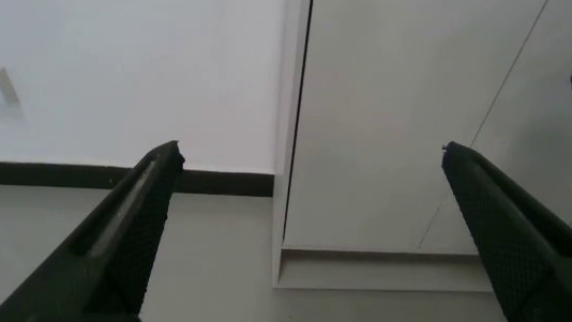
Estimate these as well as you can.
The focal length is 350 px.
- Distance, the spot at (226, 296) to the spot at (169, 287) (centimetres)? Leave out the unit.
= 10.5
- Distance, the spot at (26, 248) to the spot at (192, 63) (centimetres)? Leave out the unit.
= 47.4
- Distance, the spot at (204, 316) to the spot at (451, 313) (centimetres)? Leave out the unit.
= 45.5
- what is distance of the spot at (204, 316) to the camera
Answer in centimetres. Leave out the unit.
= 59.2
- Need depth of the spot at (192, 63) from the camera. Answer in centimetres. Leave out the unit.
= 62.5
